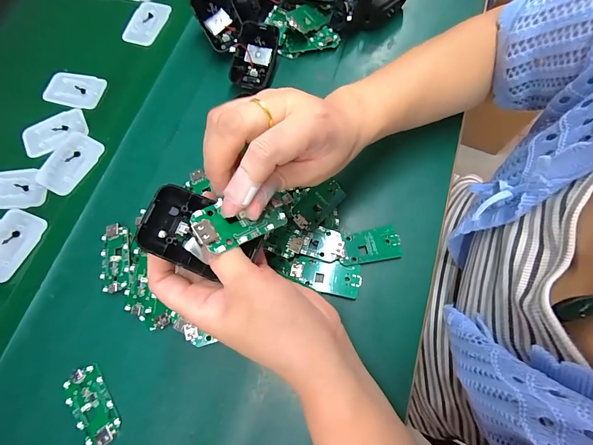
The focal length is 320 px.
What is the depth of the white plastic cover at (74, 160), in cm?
34.7
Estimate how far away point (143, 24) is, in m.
0.407
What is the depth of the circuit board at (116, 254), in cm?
30.1
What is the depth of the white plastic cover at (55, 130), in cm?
36.0
